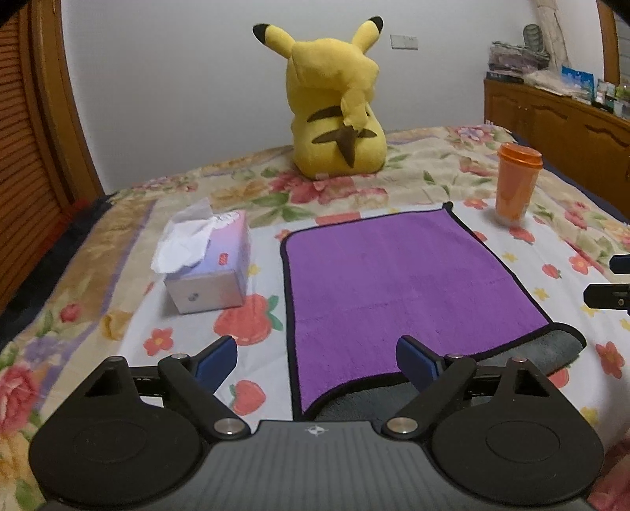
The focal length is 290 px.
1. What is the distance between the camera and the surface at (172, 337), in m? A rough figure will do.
0.31 metres.
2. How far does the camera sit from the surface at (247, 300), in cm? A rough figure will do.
35 centimetres.
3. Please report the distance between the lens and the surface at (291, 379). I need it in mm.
255 millimetres.
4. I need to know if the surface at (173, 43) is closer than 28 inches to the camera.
No.
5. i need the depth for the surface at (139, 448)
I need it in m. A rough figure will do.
0.04 metres.
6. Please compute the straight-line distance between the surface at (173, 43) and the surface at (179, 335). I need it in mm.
1626 millimetres.
